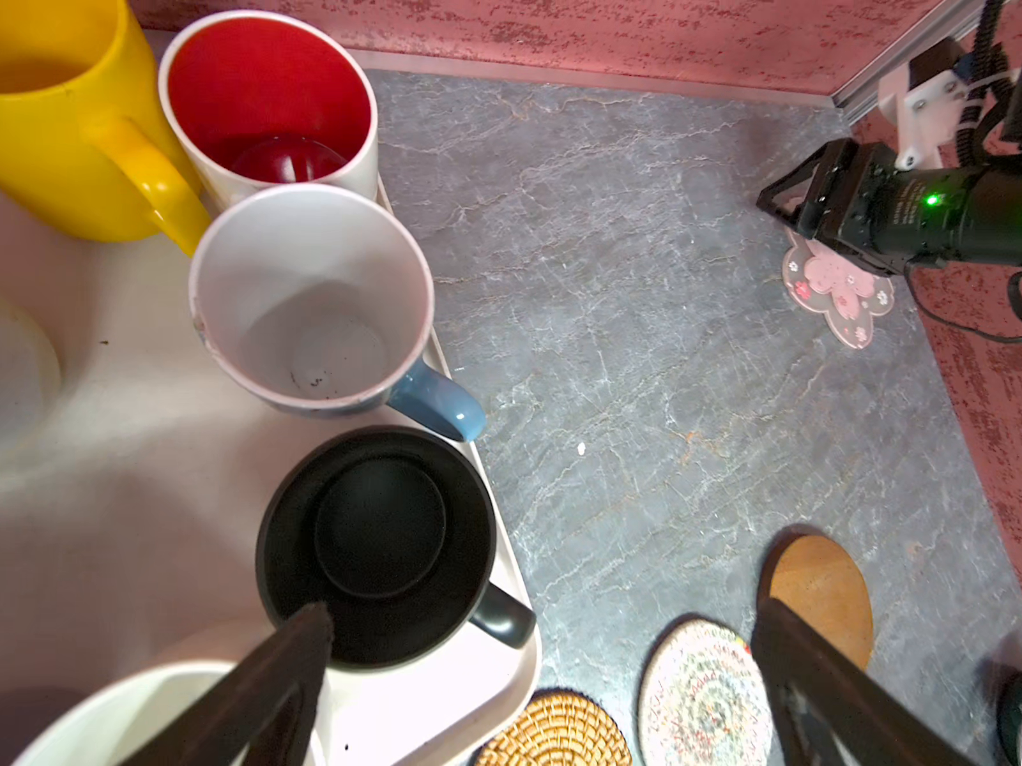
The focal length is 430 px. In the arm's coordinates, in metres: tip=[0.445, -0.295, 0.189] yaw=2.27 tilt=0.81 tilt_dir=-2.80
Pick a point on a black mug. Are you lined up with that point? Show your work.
Black mug: pixel (377, 543)
Where the gripper would land if it went straight down: (447, 567)
Gap right in the picture ≈ -0.031 m
Gap up in the picture ≈ 0.008 m
Picture right, in the arm's axes = (cos(yaw), sin(yaw)) = (cos(2.27), sin(2.27)) = (-0.644, 0.765)
Picture up, in the arm's axes = (-sin(yaw), cos(yaw)) = (-0.765, -0.644)
Move = gap right × picture right + gap up × picture up = -0.031 × (-0.644, 0.765) + 0.008 × (-0.765, -0.644) = (0.014, -0.029) m
New position = tip + move = (0.445, -0.295) + (0.014, -0.029) = (0.459, -0.324) m
Distance to move = √(0.014² + (-0.029)²) = 0.032 m
Lined up (within 0.02 m)? 0.032 ≥ 0.02, so no
